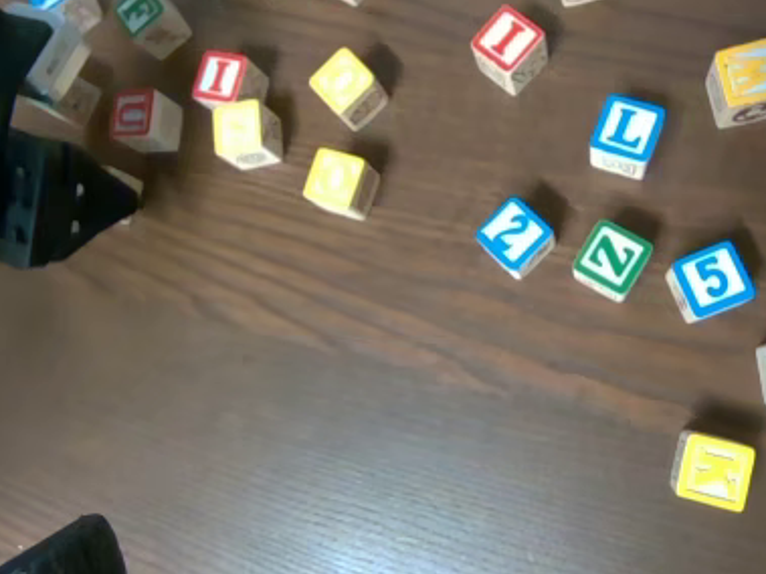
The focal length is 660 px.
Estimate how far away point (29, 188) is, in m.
0.324
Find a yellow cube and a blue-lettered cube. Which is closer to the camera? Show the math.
Yellow cube: at (712, 469), depth ~ 30.4 cm
Blue-lettered cube: at (514, 237), depth ~ 33.8 cm
Comparison: 30.4 < 33.8
Closer to the camera: yellow cube
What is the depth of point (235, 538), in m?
0.390
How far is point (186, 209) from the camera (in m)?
0.423
